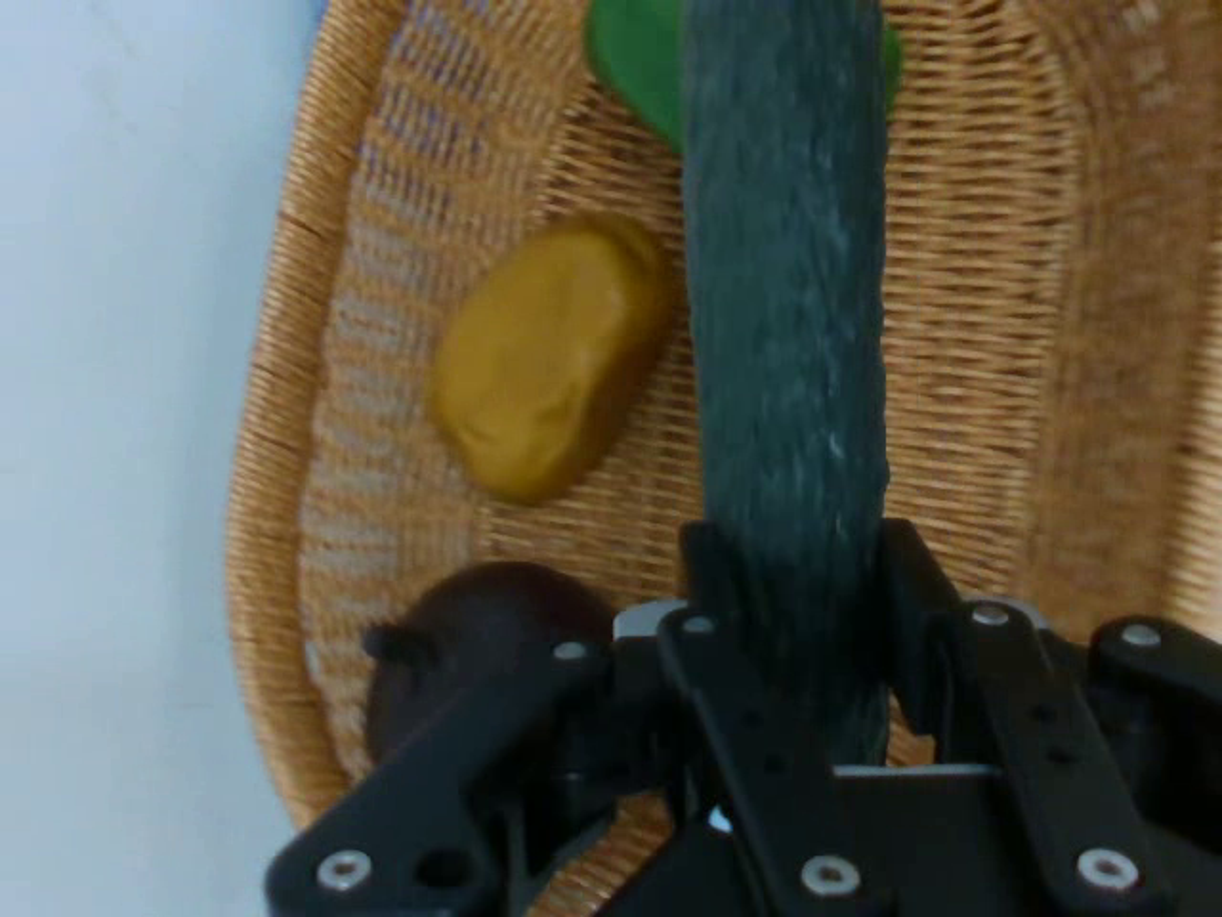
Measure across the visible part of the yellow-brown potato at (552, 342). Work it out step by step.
Real size ≈ 8.3 cm
Edges: (478, 487), (618, 214)
Size in pixels = √((618 − 478)² + (487 − 214)²) = 307 px
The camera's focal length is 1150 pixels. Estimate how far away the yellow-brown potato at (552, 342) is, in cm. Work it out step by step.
Depth = focal length × real size ÷ size in pixels = 1150 × 8.3 ÷ 307 = 31.1 cm
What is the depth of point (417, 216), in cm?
34.3
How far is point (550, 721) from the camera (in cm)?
13.5
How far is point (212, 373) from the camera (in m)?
0.395
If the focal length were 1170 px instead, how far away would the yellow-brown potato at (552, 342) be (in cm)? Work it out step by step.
Depth = focal length × real size ÷ size in pixels = 1170 × 8.3 ÷ 307 = 31.6 cm
